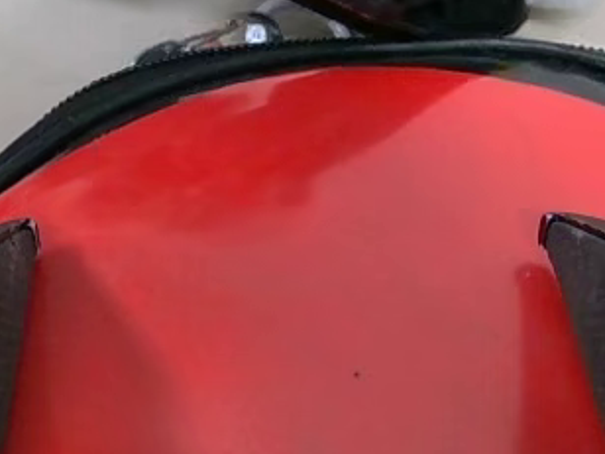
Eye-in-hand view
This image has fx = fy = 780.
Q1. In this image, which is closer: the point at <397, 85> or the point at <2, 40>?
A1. The point at <397, 85>.

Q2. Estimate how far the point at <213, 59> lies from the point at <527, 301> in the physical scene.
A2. 0.062 metres.

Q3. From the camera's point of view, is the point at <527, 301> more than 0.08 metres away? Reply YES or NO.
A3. YES.

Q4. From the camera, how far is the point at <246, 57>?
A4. 0.130 metres.

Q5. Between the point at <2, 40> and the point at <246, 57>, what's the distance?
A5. 0.073 metres.

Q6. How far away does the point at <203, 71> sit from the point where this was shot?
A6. 0.128 metres.

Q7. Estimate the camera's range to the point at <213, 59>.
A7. 0.129 metres.

